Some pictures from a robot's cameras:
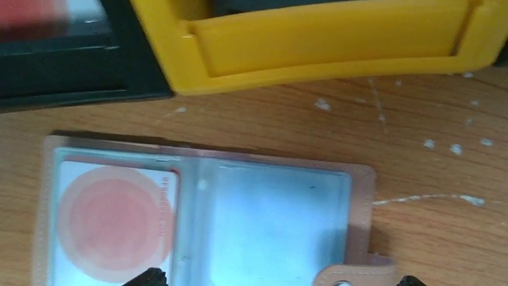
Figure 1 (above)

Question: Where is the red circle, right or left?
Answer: left

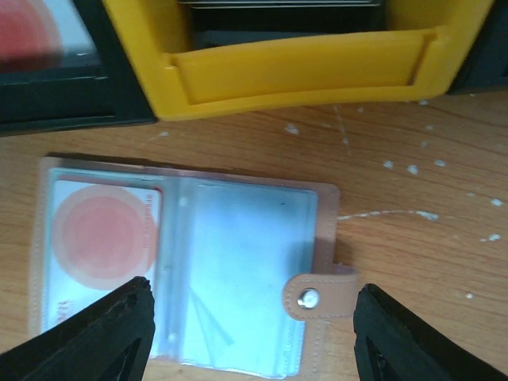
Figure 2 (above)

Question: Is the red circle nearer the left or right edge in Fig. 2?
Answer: left

